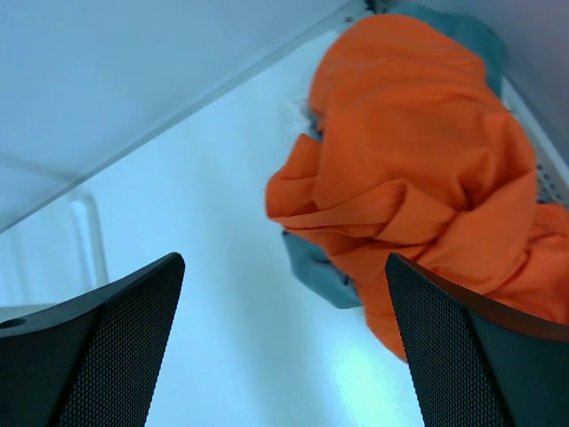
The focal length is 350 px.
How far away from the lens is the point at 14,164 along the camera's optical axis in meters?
0.532

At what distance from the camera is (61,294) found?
57.7 cm

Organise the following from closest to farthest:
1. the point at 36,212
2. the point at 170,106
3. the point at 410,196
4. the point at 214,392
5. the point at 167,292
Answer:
the point at 167,292, the point at 410,196, the point at 214,392, the point at 170,106, the point at 36,212

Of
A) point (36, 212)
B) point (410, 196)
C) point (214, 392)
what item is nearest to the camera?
point (410, 196)

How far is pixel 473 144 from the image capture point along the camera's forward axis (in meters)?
0.256

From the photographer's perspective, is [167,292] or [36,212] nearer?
[167,292]

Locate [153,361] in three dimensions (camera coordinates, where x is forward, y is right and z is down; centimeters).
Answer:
(11.8, -4.6, 5.0)

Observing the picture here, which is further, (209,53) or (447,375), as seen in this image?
(209,53)

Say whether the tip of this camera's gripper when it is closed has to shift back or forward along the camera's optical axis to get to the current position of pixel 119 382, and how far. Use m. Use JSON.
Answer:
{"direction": "back", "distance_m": 0.055}

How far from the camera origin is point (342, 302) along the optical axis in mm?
335

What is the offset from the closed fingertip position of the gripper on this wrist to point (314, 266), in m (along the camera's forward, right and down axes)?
(0.197, 0.027, 0.033)

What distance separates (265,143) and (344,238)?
26.7 cm

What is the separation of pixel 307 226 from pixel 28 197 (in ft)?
1.854

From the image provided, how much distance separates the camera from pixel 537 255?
0.296m

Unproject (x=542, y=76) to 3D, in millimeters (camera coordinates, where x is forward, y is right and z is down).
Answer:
(318, 235, -129)

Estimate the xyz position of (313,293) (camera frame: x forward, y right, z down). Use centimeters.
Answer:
(45.7, 3.3, 10.1)

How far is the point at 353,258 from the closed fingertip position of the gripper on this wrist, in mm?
152

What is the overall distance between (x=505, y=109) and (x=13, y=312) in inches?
21.98

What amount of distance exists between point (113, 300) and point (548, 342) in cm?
9.6

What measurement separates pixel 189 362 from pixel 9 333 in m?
0.471

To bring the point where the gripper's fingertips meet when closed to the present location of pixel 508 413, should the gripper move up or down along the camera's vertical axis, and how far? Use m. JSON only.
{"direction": "down", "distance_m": 0.023}

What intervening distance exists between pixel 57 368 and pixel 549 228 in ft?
1.248

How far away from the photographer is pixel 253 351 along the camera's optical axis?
46.5 cm

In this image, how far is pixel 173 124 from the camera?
58.0 centimetres

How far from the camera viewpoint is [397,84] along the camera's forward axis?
29.1cm

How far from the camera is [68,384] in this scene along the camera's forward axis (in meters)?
0.073
